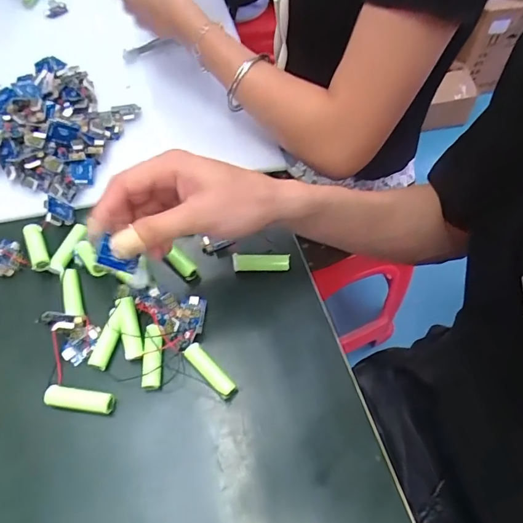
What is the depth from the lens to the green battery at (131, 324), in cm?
33.8
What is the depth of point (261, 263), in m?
0.37
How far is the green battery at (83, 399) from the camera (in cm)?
32.3
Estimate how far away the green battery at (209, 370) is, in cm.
33.3
